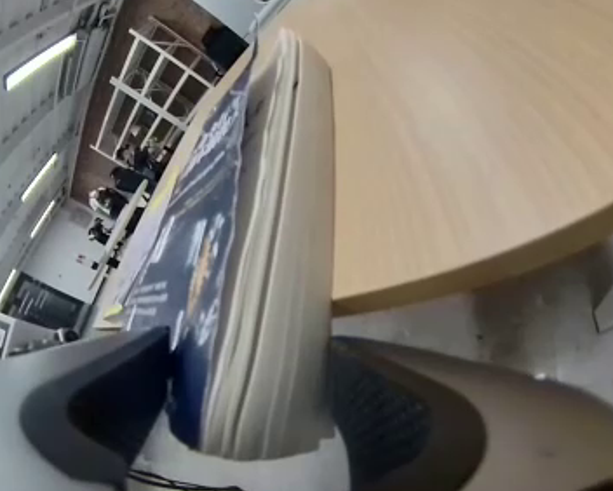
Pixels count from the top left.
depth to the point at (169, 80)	3.43 m
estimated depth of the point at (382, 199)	0.12 m
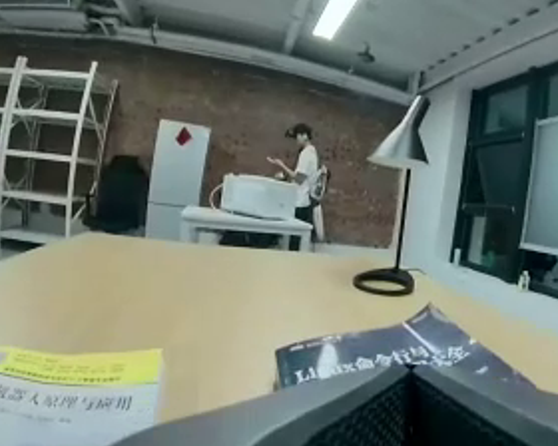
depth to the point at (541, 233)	1.90 m
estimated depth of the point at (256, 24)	3.33 m
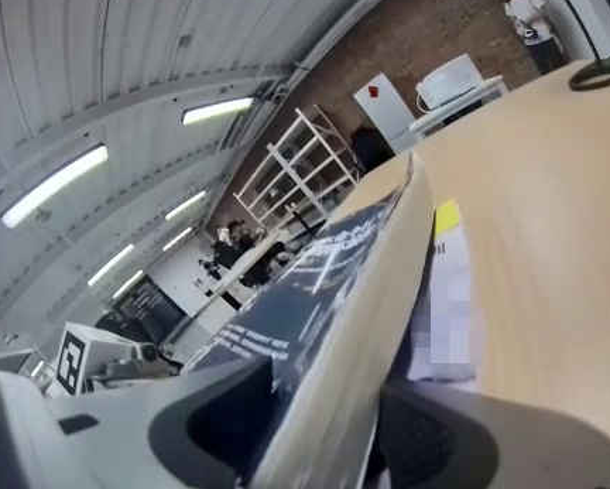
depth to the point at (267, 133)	4.60 m
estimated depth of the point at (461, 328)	0.09 m
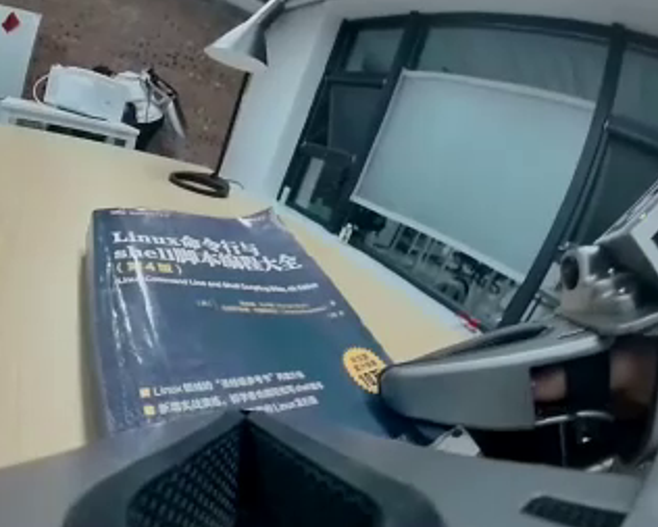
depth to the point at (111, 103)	1.44 m
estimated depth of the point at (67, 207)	0.29 m
